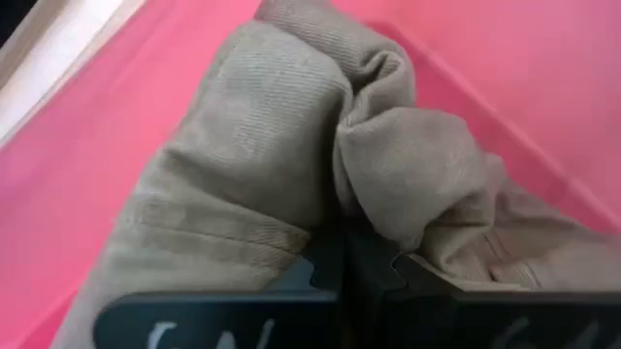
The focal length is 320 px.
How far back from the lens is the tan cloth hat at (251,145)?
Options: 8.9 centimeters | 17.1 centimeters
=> 8.9 centimeters
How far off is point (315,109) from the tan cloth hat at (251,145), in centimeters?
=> 2.1 centimeters.
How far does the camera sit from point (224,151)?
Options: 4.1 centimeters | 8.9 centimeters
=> 8.9 centimeters
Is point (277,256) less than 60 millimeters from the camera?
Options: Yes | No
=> No
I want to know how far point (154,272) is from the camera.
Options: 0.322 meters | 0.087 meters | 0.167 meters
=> 0.087 meters
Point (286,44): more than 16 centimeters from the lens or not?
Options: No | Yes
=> No
